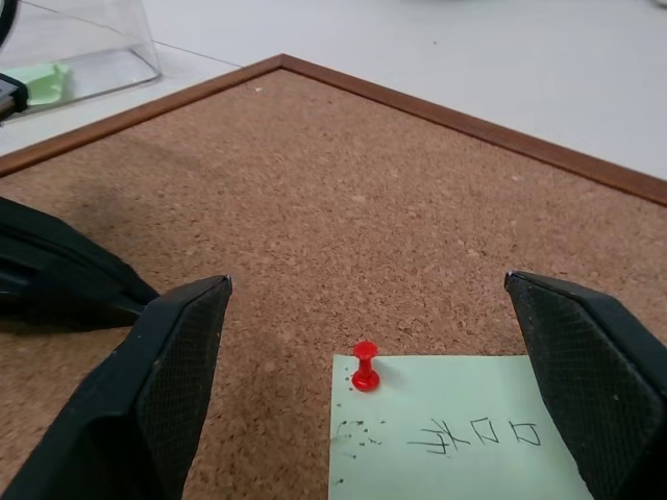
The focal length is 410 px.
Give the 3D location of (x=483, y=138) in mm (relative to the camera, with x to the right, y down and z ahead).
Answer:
(81, -58, 213)

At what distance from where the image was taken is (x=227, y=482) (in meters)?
0.098

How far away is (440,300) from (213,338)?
0.079 metres

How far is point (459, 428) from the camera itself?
4.15 inches

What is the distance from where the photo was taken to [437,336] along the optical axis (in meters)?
0.127

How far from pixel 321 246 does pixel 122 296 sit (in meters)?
0.070

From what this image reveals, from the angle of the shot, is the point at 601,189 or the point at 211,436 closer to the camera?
the point at 211,436

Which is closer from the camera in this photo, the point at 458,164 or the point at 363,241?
the point at 363,241

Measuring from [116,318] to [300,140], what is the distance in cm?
13.0

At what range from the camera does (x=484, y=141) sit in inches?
8.38

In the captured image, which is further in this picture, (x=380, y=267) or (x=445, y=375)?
(x=380, y=267)

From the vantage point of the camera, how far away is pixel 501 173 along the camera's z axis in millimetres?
191

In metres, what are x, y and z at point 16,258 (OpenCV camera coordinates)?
(-0.088, 0.003, 0.115)

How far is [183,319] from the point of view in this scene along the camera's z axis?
0.074m

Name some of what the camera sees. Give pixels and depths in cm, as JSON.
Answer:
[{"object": "green note", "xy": [448, 442], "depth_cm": 10.3}, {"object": "red pin", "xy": [366, 366], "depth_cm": 11.2}]

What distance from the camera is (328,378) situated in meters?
0.117

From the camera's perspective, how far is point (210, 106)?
0.250 m

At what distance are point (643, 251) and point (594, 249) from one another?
0.69 inches
